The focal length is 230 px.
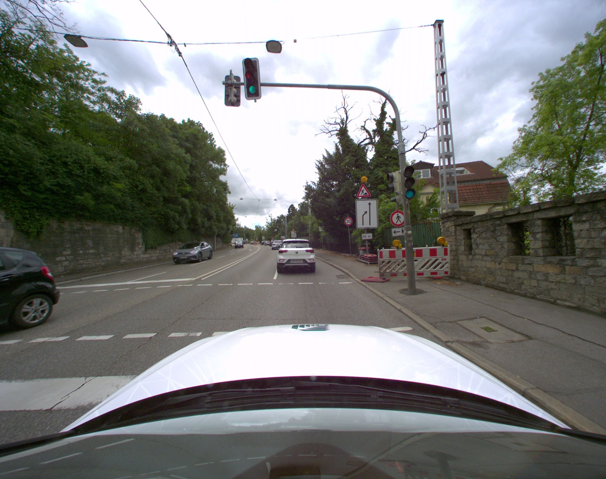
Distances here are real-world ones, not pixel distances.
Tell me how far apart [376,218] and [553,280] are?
8752mm

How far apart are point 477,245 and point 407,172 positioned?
2.73 meters

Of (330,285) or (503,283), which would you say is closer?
(503,283)

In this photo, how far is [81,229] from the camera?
1250cm

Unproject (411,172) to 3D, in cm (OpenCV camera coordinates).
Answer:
(261, -163, 568)

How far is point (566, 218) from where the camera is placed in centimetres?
400

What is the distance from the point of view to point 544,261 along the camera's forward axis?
4.34m

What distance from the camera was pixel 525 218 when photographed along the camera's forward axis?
4.69 metres

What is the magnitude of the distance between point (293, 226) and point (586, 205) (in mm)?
50646

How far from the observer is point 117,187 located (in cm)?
1282

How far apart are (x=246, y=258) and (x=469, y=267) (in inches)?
613

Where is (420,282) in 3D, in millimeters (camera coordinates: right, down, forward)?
(3339, 1304, 6702)

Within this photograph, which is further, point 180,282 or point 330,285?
point 180,282

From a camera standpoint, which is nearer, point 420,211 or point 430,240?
point 430,240

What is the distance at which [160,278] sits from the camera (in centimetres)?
965

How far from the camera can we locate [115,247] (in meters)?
14.8

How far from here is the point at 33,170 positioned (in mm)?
9619

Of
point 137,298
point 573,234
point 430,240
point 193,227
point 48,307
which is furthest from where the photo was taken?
point 193,227

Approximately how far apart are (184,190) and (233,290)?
19432 mm

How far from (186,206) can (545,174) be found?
26.2 m

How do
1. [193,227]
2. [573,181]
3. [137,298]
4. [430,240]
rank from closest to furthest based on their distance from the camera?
[137,298] → [430,240] → [573,181] → [193,227]

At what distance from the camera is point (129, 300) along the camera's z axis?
5858 millimetres

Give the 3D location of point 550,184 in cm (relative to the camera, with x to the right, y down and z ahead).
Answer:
(1114, -241, 1039)
